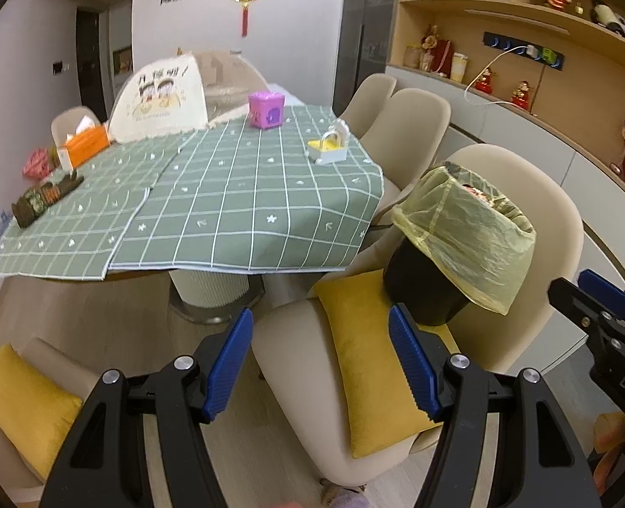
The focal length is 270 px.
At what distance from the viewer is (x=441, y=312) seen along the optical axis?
0.457 m

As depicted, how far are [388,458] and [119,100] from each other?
3.888ft

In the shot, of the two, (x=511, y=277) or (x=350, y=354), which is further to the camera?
(x=350, y=354)

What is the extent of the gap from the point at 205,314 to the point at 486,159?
1.146 meters

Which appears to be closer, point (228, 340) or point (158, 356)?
point (228, 340)

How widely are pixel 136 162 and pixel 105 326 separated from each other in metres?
0.979

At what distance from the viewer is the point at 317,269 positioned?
0.441 metres

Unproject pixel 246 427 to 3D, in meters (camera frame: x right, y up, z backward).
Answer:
(-0.241, -0.632, -0.788)

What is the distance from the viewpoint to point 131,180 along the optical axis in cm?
42.5

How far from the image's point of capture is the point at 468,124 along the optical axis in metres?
0.874

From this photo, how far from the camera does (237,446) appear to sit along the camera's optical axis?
730mm

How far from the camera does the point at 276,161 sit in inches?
19.20

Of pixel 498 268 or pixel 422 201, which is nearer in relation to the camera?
pixel 498 268

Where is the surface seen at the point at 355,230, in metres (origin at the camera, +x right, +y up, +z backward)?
(0.076, 0.042, -0.460)

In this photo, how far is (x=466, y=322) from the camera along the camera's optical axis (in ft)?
1.667

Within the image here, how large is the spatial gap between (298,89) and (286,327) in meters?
2.205

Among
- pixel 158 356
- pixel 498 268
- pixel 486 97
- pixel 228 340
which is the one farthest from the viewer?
pixel 158 356

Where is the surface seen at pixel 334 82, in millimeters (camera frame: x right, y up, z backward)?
(193, 1580, -2068)

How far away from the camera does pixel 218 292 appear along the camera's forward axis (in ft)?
3.467

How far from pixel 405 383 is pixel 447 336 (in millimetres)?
159

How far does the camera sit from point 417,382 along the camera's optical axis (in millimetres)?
79

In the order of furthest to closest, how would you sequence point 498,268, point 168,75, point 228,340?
point 168,75
point 498,268
point 228,340

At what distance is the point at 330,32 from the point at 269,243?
7.716ft
